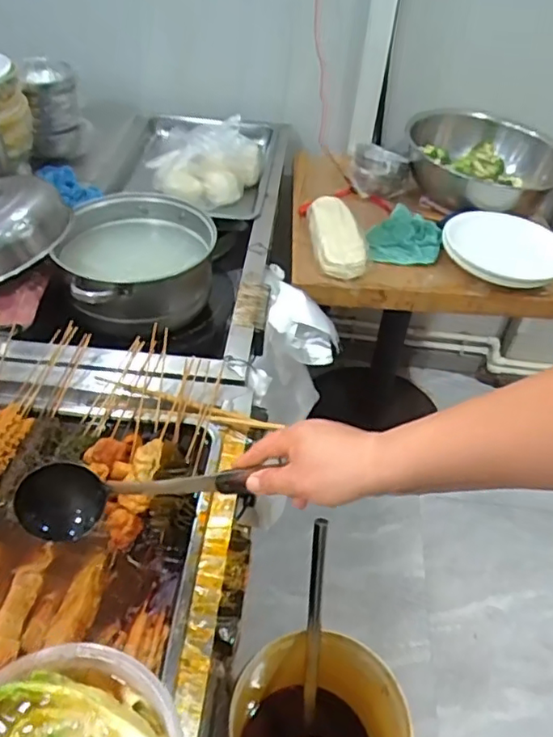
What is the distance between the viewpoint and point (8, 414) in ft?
2.47

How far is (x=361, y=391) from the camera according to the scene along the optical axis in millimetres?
2185

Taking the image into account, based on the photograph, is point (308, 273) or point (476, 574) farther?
point (476, 574)

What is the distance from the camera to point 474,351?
2.20 metres

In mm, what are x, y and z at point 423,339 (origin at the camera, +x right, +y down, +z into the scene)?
(545, -110, 2183)

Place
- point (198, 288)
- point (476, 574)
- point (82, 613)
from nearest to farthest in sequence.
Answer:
1. point (82, 613)
2. point (198, 288)
3. point (476, 574)

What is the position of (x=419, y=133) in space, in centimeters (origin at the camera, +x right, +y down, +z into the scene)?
(40.5, -66.7, 166.9)

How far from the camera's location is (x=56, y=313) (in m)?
0.96

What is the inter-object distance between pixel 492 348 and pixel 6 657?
198.2 cm

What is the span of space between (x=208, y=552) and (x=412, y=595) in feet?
3.45

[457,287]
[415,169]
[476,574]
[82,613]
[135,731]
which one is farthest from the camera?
[476,574]

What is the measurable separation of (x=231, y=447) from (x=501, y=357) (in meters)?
1.61

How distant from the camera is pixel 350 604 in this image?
1486 mm

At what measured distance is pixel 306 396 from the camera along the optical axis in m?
1.38

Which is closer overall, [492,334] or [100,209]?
[100,209]

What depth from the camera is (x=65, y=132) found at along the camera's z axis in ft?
4.25

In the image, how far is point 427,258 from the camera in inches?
51.06

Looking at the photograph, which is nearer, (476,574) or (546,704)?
(546,704)

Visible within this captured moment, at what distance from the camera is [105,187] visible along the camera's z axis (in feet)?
4.56

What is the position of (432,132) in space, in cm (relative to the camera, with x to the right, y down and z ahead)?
(44.3, -67.1, 167.3)

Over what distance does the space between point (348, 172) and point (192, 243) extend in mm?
570

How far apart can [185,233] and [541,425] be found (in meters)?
0.81

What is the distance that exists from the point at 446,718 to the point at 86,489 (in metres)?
1.11
